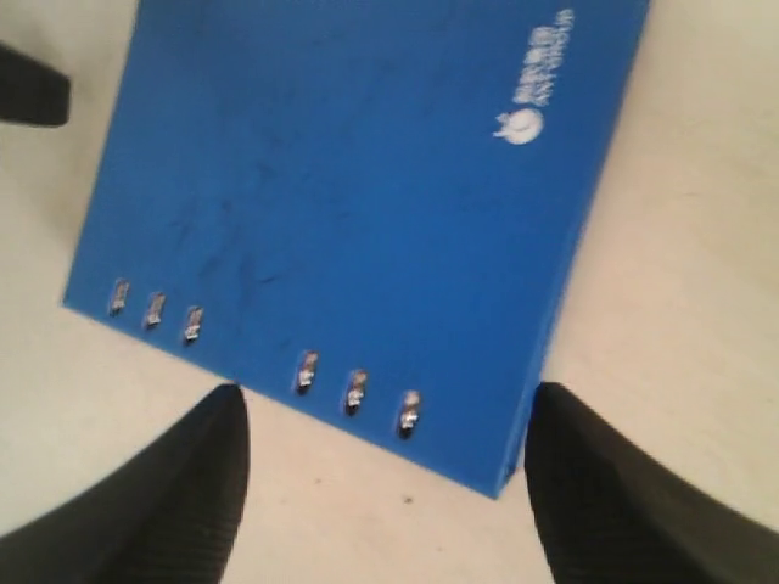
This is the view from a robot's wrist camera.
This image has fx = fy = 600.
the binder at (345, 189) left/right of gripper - left
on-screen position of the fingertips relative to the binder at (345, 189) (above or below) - below
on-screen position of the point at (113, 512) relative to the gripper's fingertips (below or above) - below
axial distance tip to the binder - 8.3 cm
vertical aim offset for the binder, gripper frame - 2.9 cm up
